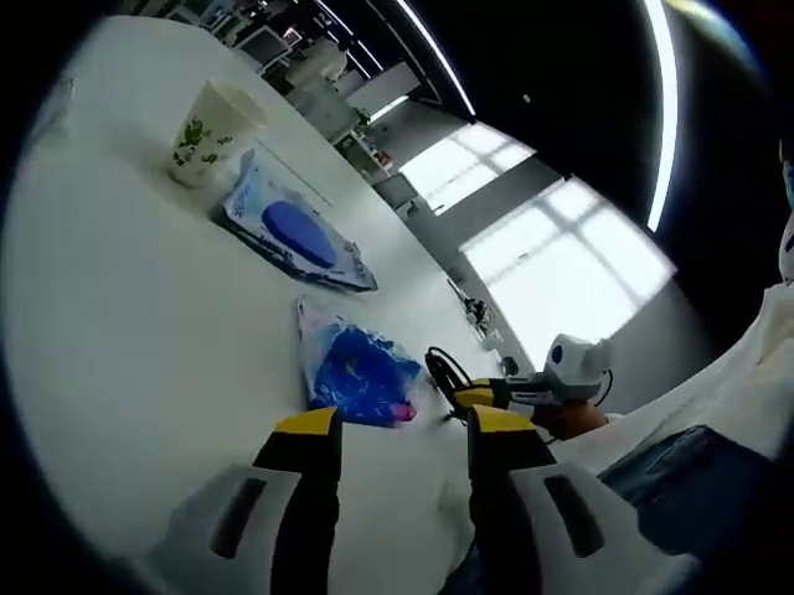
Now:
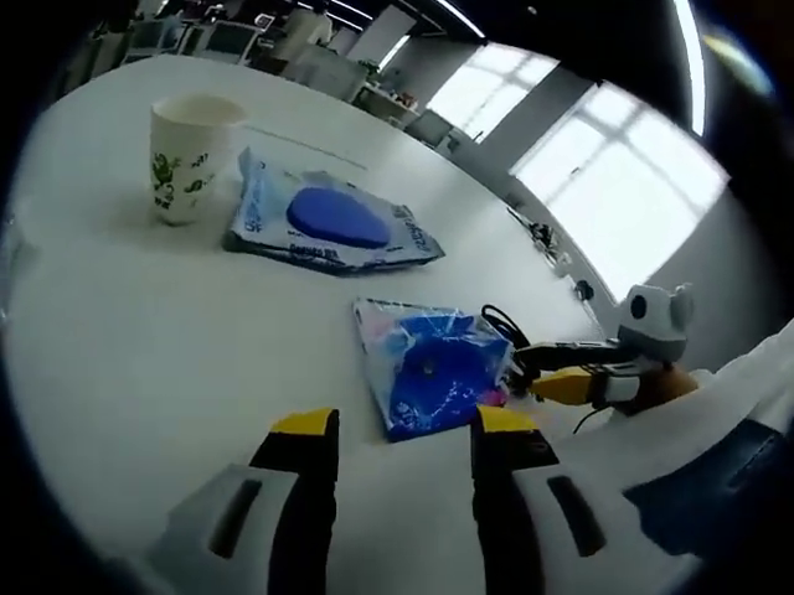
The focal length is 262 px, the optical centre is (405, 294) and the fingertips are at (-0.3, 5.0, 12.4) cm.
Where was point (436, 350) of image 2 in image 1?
[356, 351]
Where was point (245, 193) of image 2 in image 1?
[239, 184]
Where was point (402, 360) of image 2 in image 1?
[330, 347]
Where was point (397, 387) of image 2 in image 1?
[322, 371]
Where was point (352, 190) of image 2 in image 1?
[316, 216]
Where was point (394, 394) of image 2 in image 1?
[319, 376]
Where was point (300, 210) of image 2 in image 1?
[274, 214]
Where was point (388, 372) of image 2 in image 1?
[317, 356]
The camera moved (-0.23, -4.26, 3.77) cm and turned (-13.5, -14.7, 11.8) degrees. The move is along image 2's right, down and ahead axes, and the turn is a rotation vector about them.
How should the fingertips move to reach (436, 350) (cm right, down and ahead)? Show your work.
In image 1: (356, 351)
Lens distortion: small
With the camera's turn undone = (356, 351) rotated by (13.5, 14.7, -11.8) degrees = (430, 290)
Parallax in y = 290 - 350 = -60 px
Pixels from centre = 290 - 294 = -4 px
Depth = (focal length · move down - pixels from centre · move ahead) / parallax = (262 · (-4.26) - (-4) · 3.77) / (-60) = (-1116.12 - (-15.08)) / (-60) = -1101.04 / (-60) = 18.4 cm
Right of the camera = (x - centre x) · depth / focal length = (436 - 405) · 18.4 / 262 = 2.2 cm
Down from the camera = (y - centre y) · depth / focal length = (350 - 294) · 18.4 / 262 = 3.9 cm
Offset = (right, down, depth) - fingertips = (2.2, 3.9, 18.4) - (-0.3, 5.0, 12.4) = (2.5, -1.1, 6.0) cm
Between the fingers? no
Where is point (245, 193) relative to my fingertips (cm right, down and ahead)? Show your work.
In image 1: (239, 184)
Lens distortion: too large to triangulate
Depth ≈ 16.1 cm
Right of the camera ≈ -12.2 cm
Down from the camera ≈ -7.6 cm
Offset = (right, down, depth) - fingertips = (-12.2, -7.6, 16.1) - (-0.3, 5.0, 12.4) = (-11.9, -12.6, 3.7) cm
Between the fingers? no
